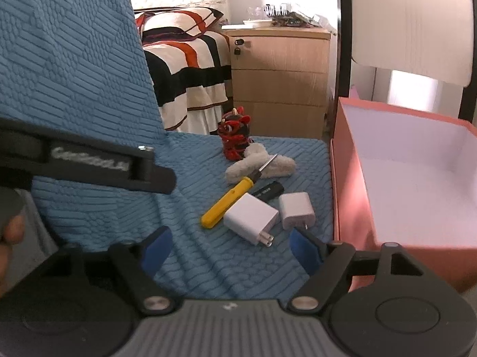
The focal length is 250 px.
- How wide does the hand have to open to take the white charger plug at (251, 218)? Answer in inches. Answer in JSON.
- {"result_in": 2.3}
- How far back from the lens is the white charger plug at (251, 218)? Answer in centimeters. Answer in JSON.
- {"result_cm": 31.1}
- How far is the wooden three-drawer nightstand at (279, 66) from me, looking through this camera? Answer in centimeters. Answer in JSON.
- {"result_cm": 95.6}
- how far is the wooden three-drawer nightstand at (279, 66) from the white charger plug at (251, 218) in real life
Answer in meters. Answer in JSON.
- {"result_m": 0.823}
